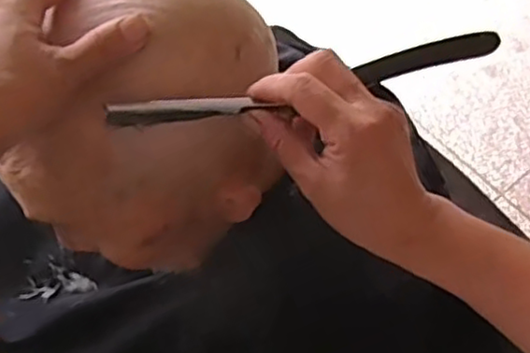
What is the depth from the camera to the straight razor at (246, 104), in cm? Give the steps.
Edge pixels: (111, 124), (499, 48)
True span across the line of sight ≈ 22.7 cm
Apparent span = √((499 - 111)² + (124 - 48)²) = 395 px
Focal length ≈ 660 px
Distance from the camera = focal length × true span / apparent span = 660 × 22.7 / 395 = 37.9 cm
